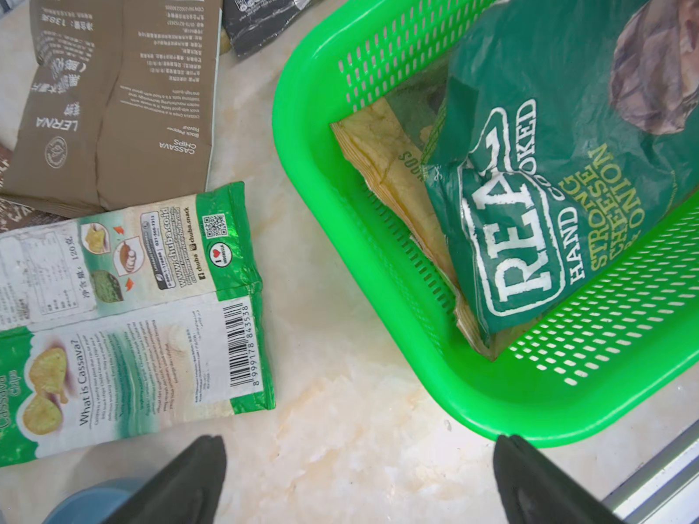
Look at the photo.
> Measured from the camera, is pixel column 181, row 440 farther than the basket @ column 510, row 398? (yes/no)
Yes.
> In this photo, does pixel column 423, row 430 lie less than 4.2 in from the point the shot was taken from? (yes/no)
No.
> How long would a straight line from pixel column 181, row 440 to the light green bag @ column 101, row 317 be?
4.6 in.
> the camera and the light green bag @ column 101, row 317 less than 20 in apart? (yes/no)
Yes.
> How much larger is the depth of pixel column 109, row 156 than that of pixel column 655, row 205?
2.7 in.
